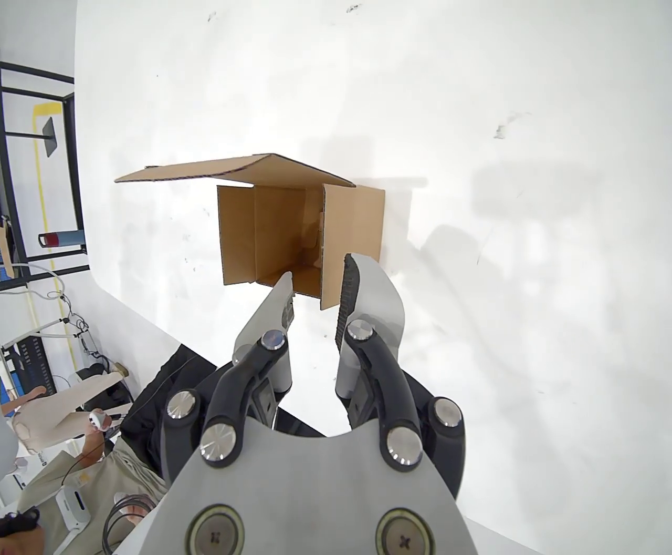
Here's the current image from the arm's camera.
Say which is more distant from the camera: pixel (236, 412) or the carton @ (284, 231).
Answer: carton @ (284, 231)
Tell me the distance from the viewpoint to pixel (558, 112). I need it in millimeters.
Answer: 155
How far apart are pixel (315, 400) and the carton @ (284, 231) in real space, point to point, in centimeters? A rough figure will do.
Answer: 22
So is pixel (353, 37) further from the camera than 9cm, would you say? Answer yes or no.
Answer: Yes.
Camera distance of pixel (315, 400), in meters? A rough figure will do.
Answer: 0.31
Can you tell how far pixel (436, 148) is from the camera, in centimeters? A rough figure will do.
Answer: 20
